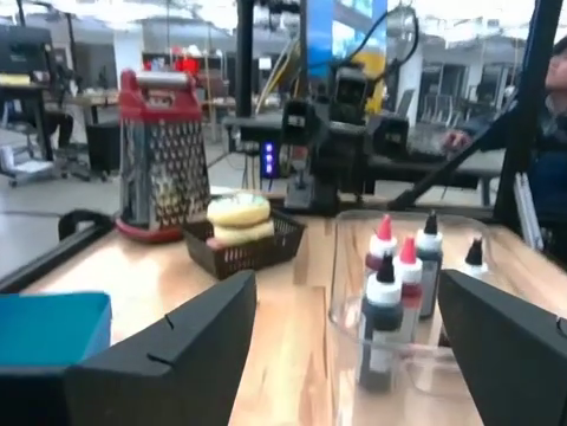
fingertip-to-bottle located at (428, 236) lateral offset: 111 millimeters right
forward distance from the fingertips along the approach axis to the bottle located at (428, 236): 286 millimeters
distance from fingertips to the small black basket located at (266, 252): 429 millimeters
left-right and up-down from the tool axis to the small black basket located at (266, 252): 79 millimeters left; 173 millimeters down
